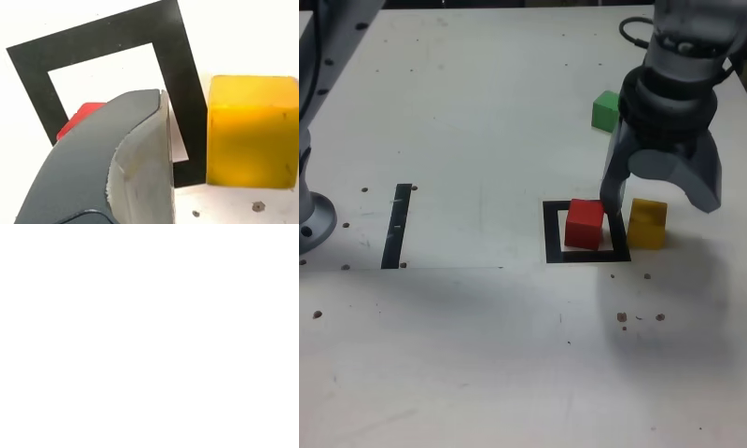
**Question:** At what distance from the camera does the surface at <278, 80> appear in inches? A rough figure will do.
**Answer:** Approximately 7 in

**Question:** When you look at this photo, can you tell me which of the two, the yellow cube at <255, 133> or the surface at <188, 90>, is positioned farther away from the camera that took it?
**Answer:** The surface at <188, 90>

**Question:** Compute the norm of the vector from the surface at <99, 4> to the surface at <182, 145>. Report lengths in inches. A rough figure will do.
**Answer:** Approximately 3 in

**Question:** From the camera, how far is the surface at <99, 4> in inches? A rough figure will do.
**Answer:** Approximately 7 in

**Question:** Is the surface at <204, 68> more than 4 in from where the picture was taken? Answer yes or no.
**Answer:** Yes

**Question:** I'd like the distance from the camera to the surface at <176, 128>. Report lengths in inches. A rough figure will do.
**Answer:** Approximately 8 in

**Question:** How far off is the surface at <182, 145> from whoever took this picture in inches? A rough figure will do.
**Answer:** Approximately 8 in

